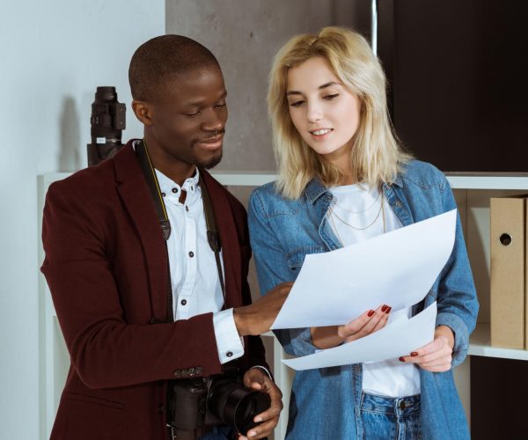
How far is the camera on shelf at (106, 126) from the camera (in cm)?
220.5
